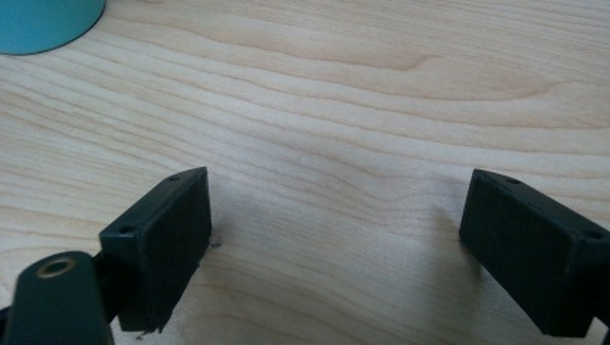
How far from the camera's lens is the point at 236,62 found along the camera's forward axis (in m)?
0.136

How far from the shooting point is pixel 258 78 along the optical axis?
132 mm

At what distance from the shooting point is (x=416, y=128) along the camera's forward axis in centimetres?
11.9

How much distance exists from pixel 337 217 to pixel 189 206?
0.156ft

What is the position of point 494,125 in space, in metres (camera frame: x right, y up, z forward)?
(0.073, 0.018, 0.119)

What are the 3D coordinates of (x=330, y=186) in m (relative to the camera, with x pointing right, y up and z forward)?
(0.009, -0.005, 0.108)

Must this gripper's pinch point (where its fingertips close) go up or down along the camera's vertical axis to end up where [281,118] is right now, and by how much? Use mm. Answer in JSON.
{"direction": "up", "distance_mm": 27}

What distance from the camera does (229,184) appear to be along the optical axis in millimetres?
108

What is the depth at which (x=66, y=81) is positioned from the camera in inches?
5.18

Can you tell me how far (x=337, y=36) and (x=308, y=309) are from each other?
4.57 inches

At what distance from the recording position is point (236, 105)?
0.125 meters

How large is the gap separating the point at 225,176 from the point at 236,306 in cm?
4.3

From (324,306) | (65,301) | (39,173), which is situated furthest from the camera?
(39,173)

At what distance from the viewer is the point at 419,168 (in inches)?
4.35

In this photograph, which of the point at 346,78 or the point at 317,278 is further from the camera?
the point at 346,78

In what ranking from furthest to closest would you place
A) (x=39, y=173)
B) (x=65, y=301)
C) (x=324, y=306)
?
(x=39, y=173), (x=324, y=306), (x=65, y=301)

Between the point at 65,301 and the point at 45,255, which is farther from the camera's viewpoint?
the point at 45,255

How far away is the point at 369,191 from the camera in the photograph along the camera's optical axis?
4.20 inches

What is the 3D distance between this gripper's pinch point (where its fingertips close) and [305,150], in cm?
1.7

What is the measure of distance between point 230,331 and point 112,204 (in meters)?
0.058

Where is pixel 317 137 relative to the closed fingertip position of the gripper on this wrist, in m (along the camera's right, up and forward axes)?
(-0.004, 0.020, 0.005)

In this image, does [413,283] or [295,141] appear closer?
[413,283]

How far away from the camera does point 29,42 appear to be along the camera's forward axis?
13.5cm

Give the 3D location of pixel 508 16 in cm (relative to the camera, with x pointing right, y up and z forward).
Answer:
(9.8, 7.5, 14.9)

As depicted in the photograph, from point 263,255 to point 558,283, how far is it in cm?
7.2

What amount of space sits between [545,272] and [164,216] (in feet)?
0.255

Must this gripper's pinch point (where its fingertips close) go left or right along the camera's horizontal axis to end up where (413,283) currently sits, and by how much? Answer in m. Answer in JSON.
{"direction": "right", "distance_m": 0.024}
